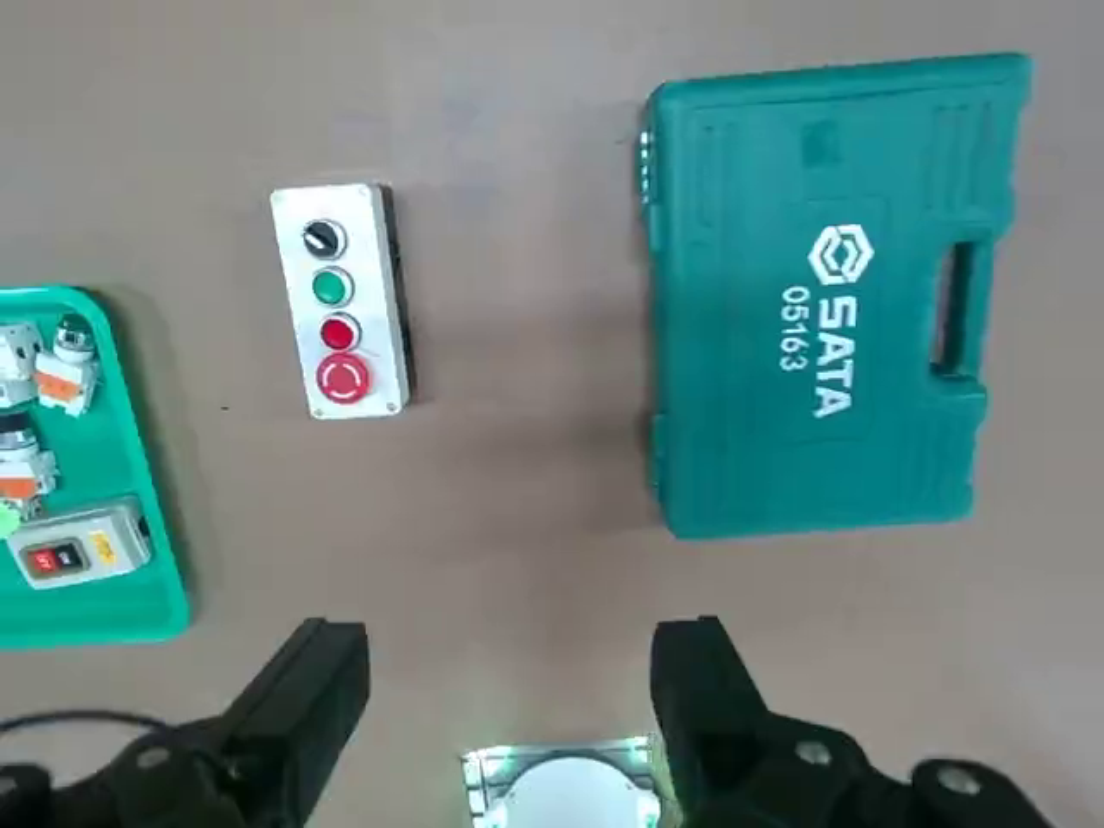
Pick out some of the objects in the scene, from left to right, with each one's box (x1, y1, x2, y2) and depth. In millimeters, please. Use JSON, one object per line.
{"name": "green plastic tray", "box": [0, 286, 190, 649], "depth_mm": 594}
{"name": "grey power switch box", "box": [7, 497, 150, 590], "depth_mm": 568}
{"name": "green plastic tool case", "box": [638, 55, 1030, 538], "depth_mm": 468}

